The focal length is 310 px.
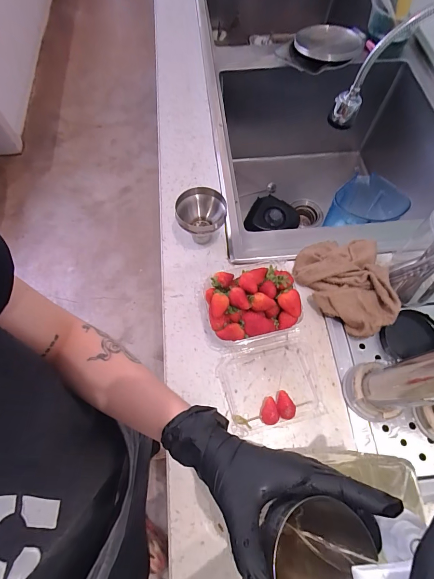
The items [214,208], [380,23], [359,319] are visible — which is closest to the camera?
[359,319]

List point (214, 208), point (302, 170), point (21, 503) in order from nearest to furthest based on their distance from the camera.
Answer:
1. point (21, 503)
2. point (214, 208)
3. point (302, 170)

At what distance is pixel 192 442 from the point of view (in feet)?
0.920

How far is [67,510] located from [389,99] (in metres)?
1.119

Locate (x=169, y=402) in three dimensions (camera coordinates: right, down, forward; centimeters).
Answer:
(-4.8, 11.4, 31.5)

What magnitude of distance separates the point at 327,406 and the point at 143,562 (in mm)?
464

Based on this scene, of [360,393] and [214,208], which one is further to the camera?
[214,208]

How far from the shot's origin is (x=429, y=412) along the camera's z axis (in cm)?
43.6

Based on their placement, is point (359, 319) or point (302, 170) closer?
point (359, 319)

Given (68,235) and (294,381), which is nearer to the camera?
(294,381)

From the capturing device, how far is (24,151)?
1700mm

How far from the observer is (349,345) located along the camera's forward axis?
1.643 ft

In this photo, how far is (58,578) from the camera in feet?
0.896

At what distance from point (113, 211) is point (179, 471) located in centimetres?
130.5

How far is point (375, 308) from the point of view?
0.491 m

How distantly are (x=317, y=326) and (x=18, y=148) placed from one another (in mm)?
1807

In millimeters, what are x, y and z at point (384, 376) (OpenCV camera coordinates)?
(217, 112, 405)

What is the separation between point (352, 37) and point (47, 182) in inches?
58.26

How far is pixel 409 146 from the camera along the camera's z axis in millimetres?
966

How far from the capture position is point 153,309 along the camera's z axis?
141.3 cm

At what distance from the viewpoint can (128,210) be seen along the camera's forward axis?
1.616m

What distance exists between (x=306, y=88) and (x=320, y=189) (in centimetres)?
28.7

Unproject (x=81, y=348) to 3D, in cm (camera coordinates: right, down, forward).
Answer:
(-14.4, 6.3, 33.3)
